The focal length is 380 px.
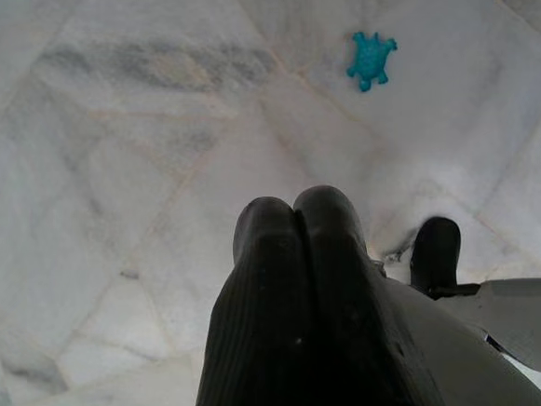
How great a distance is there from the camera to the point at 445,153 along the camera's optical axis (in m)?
0.61

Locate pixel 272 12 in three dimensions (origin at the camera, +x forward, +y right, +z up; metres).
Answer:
(0.603, 0.003, 0.309)

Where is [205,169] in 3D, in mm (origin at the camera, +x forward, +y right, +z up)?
(623, -108, 55)

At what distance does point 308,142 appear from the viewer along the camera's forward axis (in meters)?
0.61

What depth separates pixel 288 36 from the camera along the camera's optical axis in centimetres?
60.4

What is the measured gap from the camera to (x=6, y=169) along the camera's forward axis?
63.5 centimetres

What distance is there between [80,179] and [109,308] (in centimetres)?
22.6

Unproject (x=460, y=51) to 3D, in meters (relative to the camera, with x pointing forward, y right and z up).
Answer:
(0.601, 0.307, 0.244)

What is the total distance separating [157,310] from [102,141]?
30.1 centimetres

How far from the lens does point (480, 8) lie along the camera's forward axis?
0.60 m

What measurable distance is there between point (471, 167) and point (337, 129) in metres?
0.23

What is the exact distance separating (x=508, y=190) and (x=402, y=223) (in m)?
0.18

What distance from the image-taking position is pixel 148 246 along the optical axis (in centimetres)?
63.6

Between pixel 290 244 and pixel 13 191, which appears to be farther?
pixel 13 191

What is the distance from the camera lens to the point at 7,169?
0.64 metres

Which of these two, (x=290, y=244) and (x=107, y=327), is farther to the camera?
(x=107, y=327)

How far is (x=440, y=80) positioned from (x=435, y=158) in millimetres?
126

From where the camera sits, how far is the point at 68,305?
0.65 metres

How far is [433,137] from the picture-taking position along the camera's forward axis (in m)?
0.61

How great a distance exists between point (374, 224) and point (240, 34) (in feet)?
1.25
